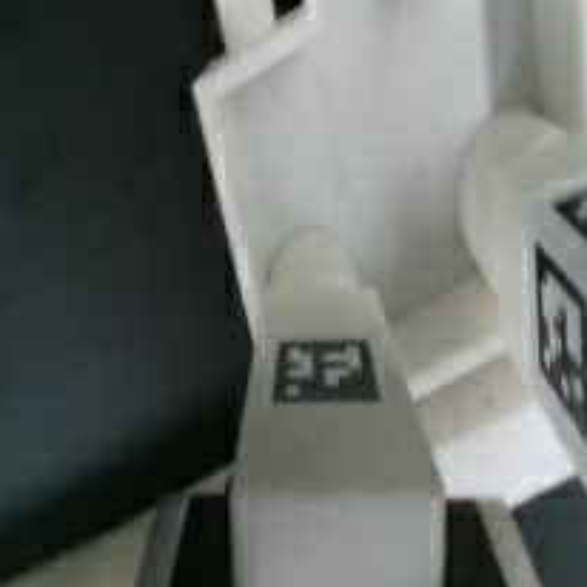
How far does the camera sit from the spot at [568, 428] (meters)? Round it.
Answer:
I'd estimate 0.10 m.
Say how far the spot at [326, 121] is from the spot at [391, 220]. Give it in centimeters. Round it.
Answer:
That's roughly 3 cm.
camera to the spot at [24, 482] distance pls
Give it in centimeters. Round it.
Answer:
The spot at [24, 482] sits about 17 cm away.
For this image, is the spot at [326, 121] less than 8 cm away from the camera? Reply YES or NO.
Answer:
NO
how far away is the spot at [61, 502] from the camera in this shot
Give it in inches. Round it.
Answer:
About 7 in from the camera.
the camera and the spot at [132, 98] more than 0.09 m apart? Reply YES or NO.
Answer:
YES
